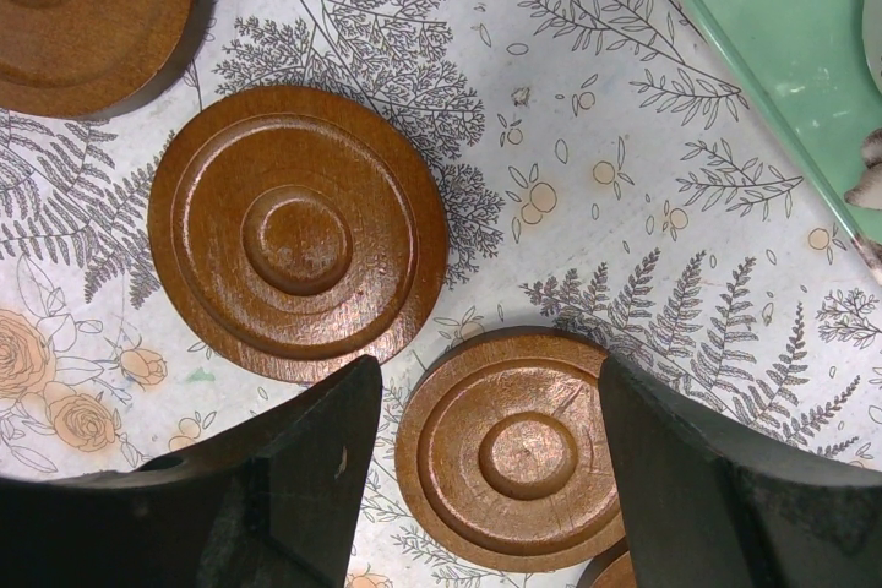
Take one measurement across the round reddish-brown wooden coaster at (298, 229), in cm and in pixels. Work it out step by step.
Physical size ≈ 10.8 cm
Opposite edges: (158, 271), (436, 190)
Size in the image = √((436 − 158)² + (271 − 190)²) = 290 px
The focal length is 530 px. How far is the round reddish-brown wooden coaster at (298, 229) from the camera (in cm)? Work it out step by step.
Depth = focal length × physical size / size in the image = 530 × 10.8 / 290 = 19.7 cm
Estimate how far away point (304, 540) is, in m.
0.090
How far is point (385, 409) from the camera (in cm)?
22.3
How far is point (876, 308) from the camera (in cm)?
21.1
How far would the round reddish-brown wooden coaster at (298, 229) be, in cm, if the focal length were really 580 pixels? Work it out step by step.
Depth = focal length × physical size / size in the image = 580 × 10.8 / 290 = 21.6 cm
